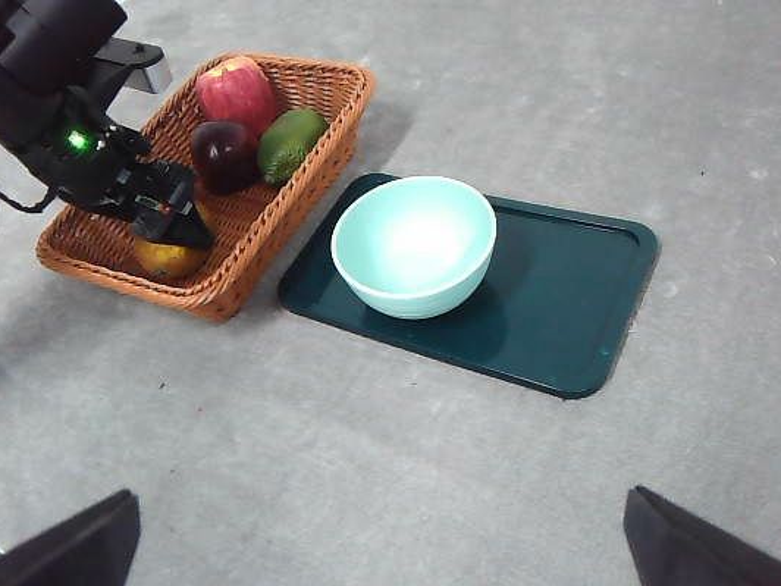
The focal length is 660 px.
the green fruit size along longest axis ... 7 centimeters
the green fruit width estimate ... 4 centimeters
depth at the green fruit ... 56 centimeters
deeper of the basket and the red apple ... the red apple
